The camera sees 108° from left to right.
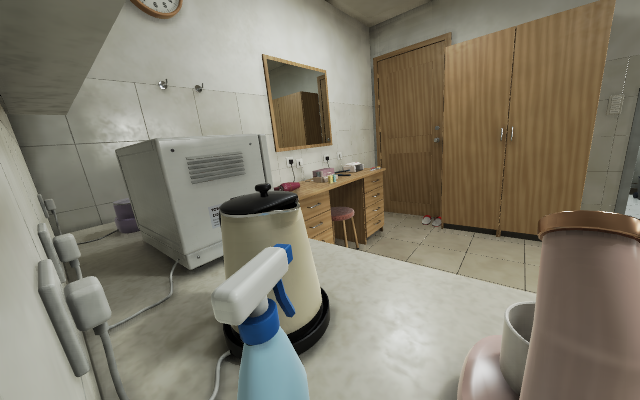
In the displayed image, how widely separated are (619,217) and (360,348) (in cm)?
31.2

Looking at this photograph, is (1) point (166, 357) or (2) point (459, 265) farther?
(2) point (459, 265)

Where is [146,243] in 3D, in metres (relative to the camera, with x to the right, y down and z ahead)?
(-0.634, 0.159, 0.859)

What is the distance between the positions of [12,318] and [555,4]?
333.0cm

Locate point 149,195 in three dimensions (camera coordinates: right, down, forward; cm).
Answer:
(-47.2, -1.2, 65.0)

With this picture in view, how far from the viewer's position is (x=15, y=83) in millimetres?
555

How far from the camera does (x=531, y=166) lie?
2.048m

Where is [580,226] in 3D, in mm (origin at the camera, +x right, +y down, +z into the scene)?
(155, 16, 140)

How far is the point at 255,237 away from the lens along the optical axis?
1.026ft

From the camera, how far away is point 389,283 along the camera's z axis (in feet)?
1.583

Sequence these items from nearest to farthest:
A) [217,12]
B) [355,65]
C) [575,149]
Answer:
[217,12], [575,149], [355,65]

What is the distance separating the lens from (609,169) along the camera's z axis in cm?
203.3

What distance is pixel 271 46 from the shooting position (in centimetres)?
189.4

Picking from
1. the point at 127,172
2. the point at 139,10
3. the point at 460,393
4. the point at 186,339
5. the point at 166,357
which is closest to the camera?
the point at 460,393

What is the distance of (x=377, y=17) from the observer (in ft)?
9.096

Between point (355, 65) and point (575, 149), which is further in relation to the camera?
point (355, 65)

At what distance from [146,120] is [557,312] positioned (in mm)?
1682

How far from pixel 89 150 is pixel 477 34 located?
3.289 metres

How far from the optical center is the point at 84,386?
222 mm

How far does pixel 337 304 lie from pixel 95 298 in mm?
342

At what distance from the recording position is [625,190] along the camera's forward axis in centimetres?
199.9

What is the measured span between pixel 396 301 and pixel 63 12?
0.667 m

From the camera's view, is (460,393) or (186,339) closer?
(460,393)
